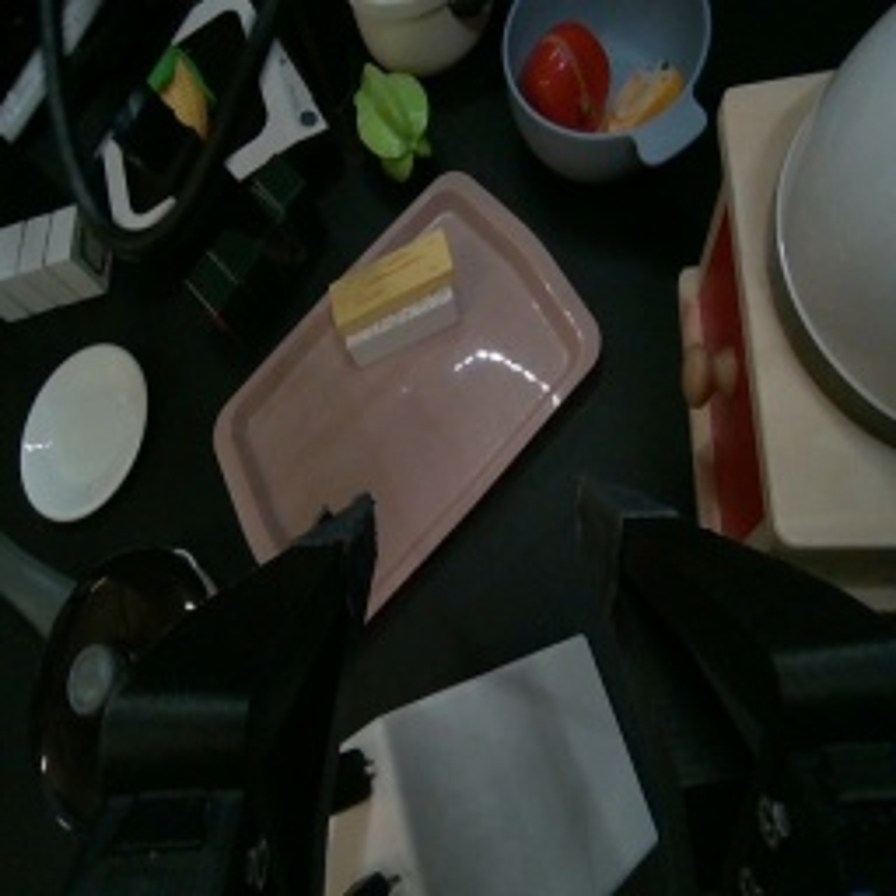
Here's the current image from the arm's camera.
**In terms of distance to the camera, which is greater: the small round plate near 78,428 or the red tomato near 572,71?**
the small round plate

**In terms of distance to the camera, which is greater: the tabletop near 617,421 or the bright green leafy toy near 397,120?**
the bright green leafy toy

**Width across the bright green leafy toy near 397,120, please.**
4.8 cm

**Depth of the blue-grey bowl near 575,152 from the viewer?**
31.1 cm

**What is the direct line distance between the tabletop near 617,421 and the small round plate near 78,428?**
36.3 cm

